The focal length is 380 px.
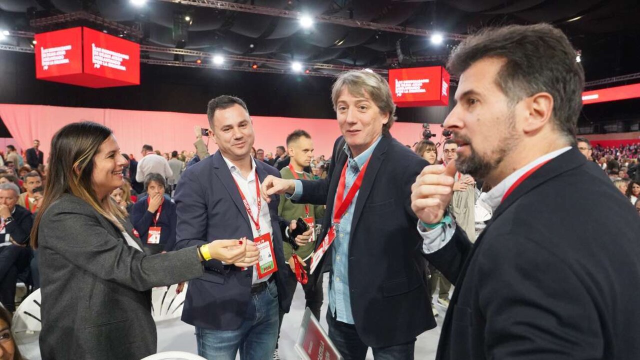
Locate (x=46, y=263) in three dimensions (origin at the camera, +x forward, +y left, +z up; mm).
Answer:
(1360, 980, -298)

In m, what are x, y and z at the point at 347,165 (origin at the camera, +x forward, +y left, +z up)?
(1.64, -0.12, 0.06)

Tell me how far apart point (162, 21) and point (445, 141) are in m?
8.26

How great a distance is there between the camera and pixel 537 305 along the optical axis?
1.86 feet

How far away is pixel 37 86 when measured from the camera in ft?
41.5

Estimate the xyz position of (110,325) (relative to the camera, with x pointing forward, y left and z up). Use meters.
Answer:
(1.38, 0.76, -0.53)

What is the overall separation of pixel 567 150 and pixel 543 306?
328mm

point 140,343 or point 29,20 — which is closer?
point 140,343

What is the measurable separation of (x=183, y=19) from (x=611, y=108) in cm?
2261

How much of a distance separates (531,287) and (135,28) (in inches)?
447

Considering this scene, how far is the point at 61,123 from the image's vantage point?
40.7 ft

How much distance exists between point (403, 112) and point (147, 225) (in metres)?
16.4

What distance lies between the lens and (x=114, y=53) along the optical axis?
7.91m

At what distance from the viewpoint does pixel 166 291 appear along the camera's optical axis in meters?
3.44

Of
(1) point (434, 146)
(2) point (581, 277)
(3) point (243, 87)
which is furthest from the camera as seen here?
(3) point (243, 87)

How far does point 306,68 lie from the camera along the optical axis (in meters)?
14.4

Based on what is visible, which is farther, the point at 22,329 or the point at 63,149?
the point at 22,329

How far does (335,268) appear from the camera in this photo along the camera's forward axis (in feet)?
5.13

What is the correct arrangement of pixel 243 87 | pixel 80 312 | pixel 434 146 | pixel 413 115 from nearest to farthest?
pixel 80 312 → pixel 434 146 → pixel 243 87 → pixel 413 115

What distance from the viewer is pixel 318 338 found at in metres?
1.44

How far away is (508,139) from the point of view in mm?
778

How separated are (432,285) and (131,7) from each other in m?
8.53

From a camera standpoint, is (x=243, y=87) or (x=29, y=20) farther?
(x=243, y=87)
